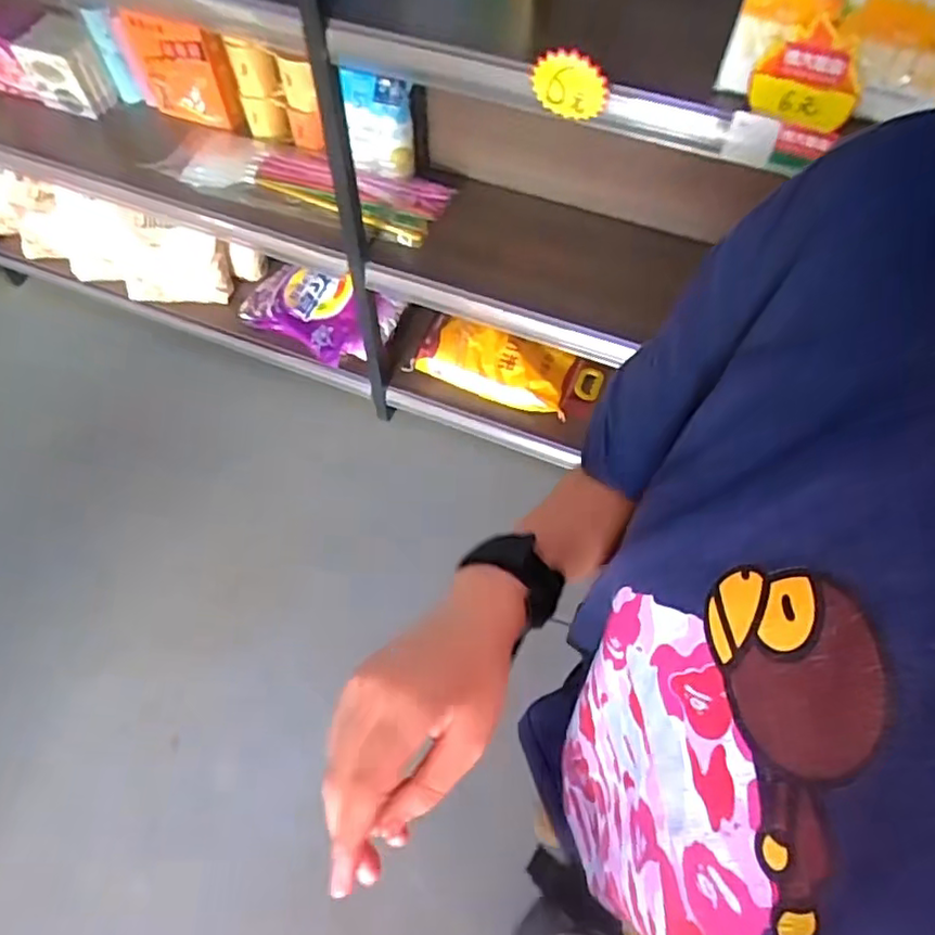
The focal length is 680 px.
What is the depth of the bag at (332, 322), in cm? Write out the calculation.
Endpoints: (263, 279), (386, 342)
Real size ≈ 32.3 cm
Size in the image = √((386 - 263)² + (342 - 279)²) = 138 px
Depth = focal length × real size / size in the image = 680 × 32.3 / 138 = 159.2 cm
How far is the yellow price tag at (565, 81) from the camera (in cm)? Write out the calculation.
Endpoints: (530, 84), (608, 84)
Real size ≈ 9.6 cm
Size in the image = 608 - 530 = 78 px
Depth = focal length × real size / size in the image = 680 × 9.6 / 78 = 83.7 cm
